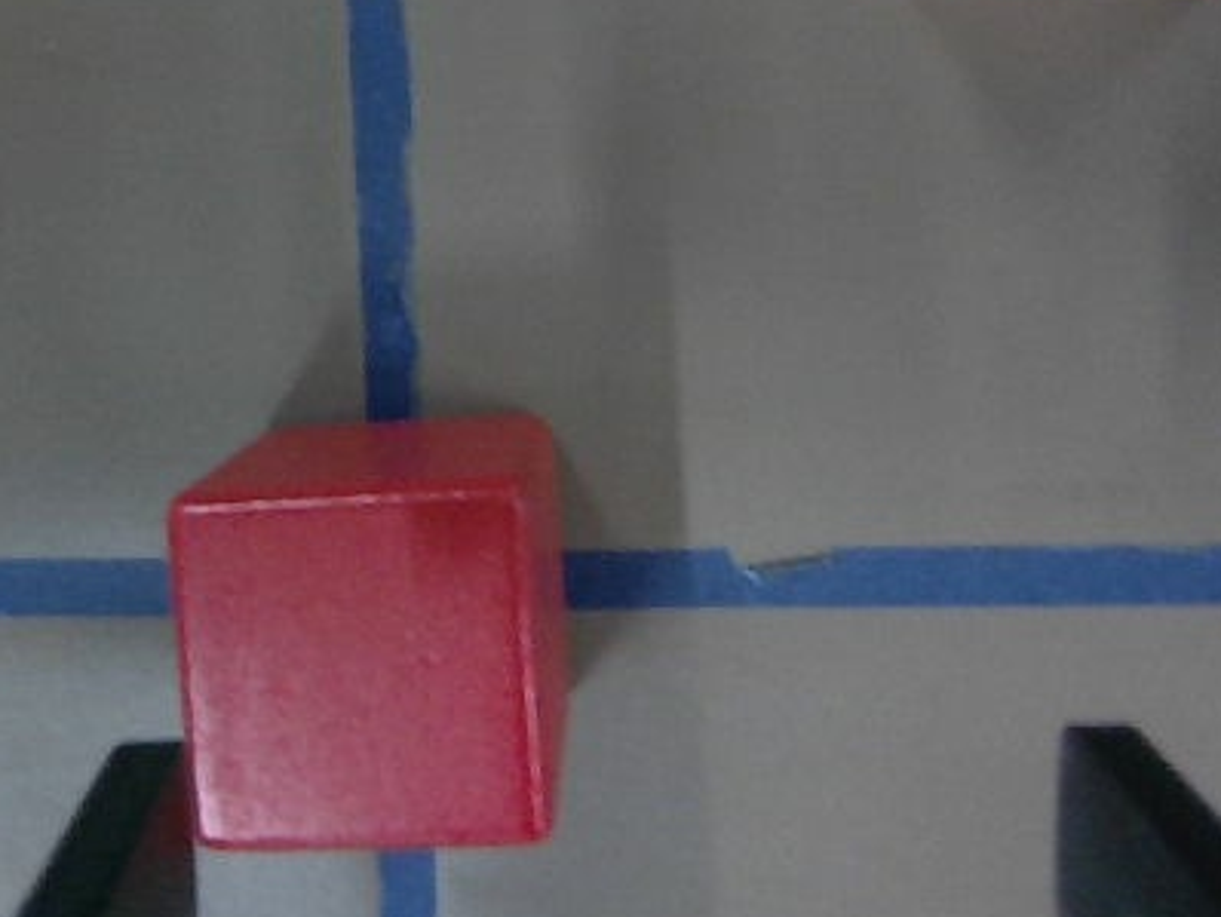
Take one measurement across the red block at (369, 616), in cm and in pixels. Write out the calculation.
Actual size ≈ 6.3 cm
Opposite edges: (358, 424), (384, 847)
Size in pixels = sqrt((384 - 358)^2 + (847 - 424)^2) = 424 px
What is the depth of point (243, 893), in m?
0.245
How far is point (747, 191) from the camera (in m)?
0.228
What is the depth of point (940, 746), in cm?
23.1
